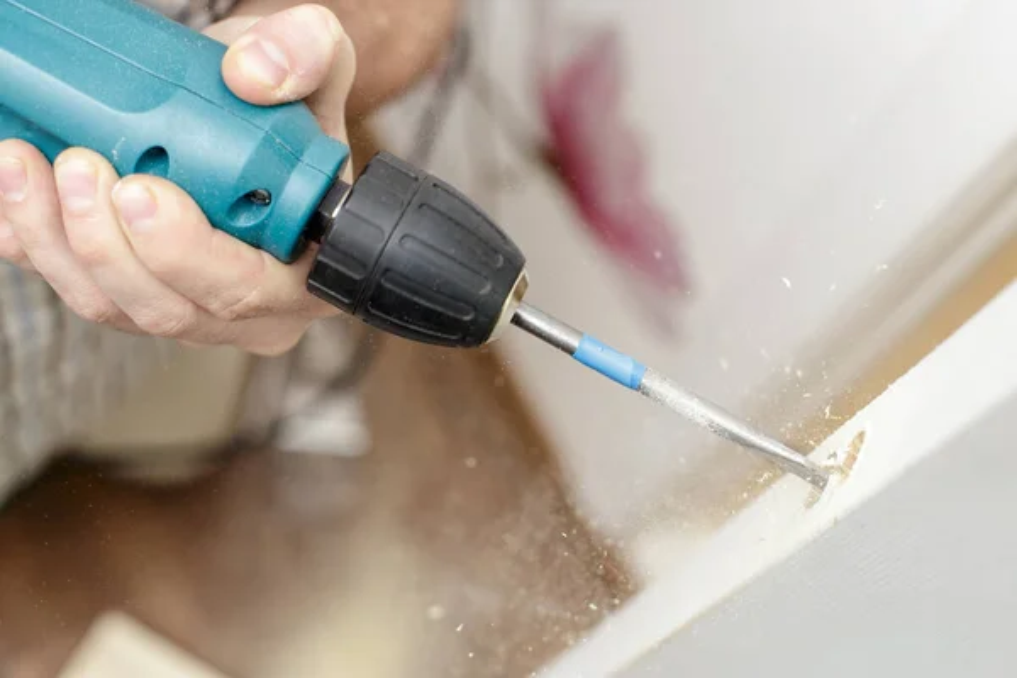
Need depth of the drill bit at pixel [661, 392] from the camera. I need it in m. 0.399 m
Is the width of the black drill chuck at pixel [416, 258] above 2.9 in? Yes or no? No
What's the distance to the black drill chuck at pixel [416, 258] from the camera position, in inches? 14.2 in
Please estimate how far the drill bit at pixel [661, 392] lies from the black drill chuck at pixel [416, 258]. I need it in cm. 8.7 cm
